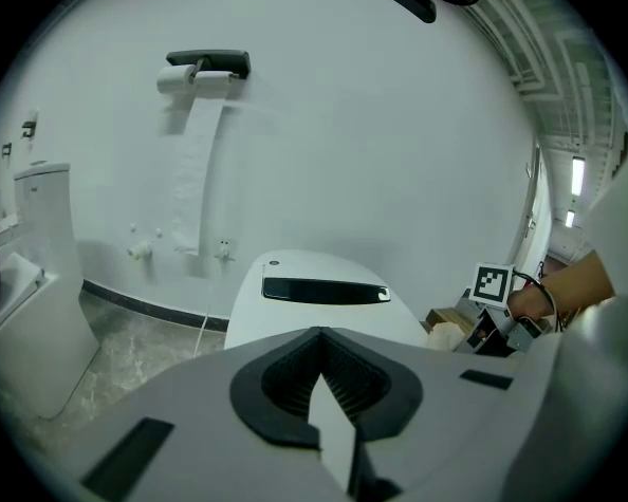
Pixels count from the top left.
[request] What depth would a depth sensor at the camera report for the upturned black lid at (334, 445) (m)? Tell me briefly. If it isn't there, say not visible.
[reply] not visible
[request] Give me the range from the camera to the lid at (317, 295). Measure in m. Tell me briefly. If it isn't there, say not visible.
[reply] Around 0.292 metres.
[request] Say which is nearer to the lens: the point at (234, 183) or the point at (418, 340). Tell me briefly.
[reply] The point at (418, 340).
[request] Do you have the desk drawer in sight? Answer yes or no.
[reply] No.
